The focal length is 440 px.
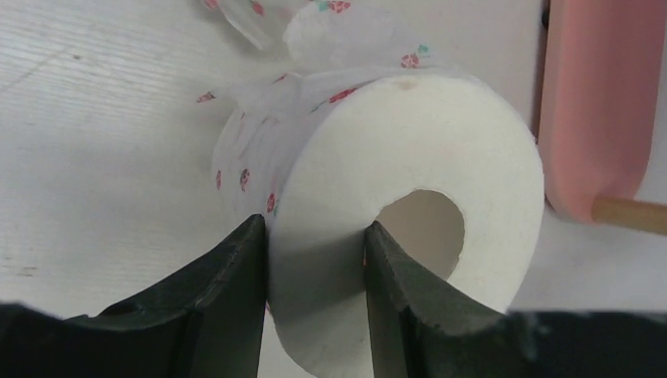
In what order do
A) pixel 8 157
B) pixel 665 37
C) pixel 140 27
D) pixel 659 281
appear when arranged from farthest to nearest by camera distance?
pixel 659 281 > pixel 665 37 > pixel 140 27 > pixel 8 157

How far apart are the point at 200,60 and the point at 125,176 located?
0.090 m

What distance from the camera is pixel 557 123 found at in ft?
1.372

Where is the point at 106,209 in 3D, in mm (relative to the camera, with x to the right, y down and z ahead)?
(-143, 13, 273)

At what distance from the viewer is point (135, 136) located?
0.275 metres

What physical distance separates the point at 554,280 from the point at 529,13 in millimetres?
292

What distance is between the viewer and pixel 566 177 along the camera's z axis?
43.6cm

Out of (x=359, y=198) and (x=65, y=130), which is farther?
(x=65, y=130)

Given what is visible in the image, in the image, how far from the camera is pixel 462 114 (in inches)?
5.38

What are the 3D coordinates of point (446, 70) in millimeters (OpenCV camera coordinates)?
(38, -40, 145)

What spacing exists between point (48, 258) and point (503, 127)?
26.6 cm

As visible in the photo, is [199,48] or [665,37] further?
[665,37]

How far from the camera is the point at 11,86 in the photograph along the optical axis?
242 mm

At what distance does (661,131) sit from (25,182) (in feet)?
2.246

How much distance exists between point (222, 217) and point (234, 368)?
0.222m

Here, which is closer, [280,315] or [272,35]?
[280,315]

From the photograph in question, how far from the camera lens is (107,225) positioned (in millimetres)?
275

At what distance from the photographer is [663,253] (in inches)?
23.56

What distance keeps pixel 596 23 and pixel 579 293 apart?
1.000 ft

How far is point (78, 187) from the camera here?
0.265 m

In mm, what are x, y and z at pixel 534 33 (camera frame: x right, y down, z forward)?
(202, -156, 430)

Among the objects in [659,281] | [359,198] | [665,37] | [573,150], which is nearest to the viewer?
[359,198]

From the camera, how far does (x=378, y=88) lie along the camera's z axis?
0.408 ft
